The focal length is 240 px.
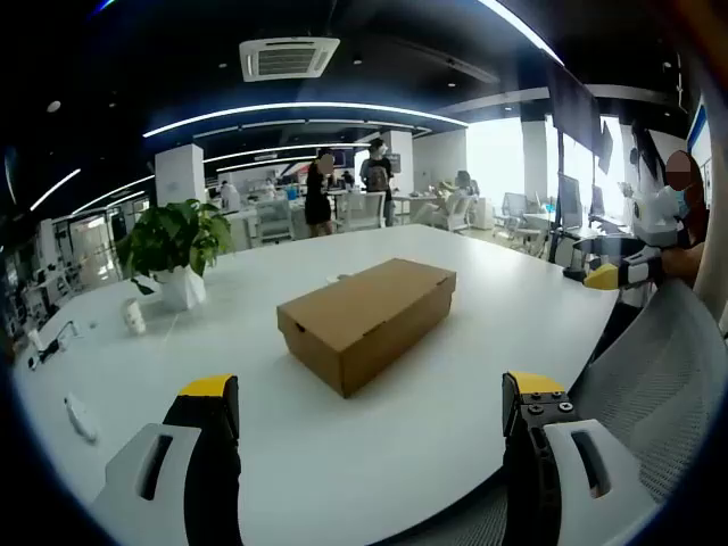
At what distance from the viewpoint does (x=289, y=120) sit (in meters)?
4.30

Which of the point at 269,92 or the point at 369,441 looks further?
the point at 269,92

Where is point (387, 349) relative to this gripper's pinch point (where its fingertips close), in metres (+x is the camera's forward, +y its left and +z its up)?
(0.206, -0.023, -0.061)

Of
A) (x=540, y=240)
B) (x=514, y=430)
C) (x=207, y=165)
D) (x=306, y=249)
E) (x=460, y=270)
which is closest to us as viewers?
(x=514, y=430)

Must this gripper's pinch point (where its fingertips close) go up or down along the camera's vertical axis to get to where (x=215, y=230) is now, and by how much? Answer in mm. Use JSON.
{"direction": "up", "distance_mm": 165}

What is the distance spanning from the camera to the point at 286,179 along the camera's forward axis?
19.275 ft

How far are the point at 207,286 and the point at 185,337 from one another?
31.4 centimetres

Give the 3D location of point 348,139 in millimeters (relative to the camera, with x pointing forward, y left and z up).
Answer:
(6052, 680, 3738)

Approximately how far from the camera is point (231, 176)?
5366 mm

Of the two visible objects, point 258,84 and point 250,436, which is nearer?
point 250,436

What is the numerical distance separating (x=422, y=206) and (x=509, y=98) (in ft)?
9.58

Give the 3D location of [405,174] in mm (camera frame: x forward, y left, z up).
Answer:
(6465, -941, 2779)

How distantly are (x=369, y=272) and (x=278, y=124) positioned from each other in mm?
5589

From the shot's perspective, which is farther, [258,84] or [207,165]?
[207,165]

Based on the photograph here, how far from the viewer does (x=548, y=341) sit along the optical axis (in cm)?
34.9

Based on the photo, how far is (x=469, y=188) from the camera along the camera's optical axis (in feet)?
9.79

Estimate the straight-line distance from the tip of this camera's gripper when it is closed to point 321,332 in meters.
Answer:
0.18

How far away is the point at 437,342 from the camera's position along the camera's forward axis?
0.40m

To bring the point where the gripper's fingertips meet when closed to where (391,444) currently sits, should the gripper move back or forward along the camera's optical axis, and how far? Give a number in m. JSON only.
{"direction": "forward", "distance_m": 0.096}

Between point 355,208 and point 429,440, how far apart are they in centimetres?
250.5

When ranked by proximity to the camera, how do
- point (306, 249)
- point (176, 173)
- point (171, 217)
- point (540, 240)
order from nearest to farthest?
point (171, 217) → point (306, 249) → point (540, 240) → point (176, 173)

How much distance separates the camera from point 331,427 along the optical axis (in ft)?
0.81

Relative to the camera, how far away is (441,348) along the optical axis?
0.38 m

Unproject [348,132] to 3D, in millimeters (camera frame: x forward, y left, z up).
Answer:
(5976, 681, 3934)

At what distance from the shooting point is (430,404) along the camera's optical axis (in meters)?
0.27

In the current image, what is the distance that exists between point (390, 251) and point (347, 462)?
0.78 m

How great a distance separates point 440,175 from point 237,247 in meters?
5.38
